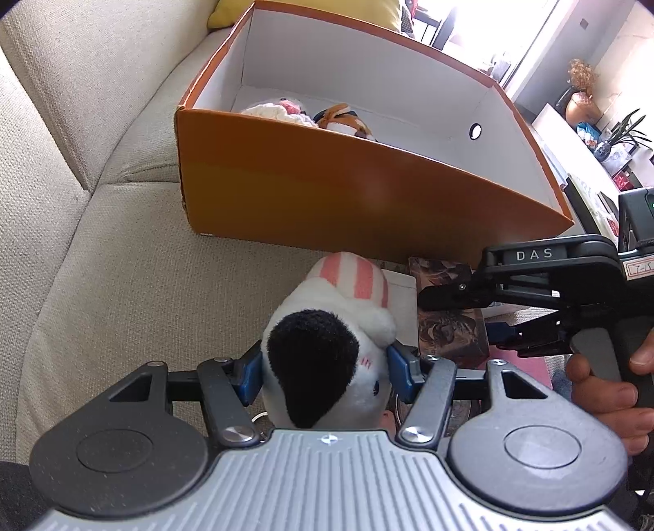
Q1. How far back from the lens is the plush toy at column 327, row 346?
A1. Approximately 10.5cm.

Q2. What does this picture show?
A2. A black gripper is closing around a small plush toy on a light-coloured sofa, with an open box behind it and a person's hand at the right.

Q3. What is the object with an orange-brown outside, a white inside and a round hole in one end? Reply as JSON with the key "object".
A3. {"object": "open box"}

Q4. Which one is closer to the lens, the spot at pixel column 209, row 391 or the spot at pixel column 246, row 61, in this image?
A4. The spot at pixel column 209, row 391.

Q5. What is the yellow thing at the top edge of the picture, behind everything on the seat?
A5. A yellow cushion

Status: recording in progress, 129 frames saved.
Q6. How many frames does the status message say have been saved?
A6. The status message says 129 frames have been saved.

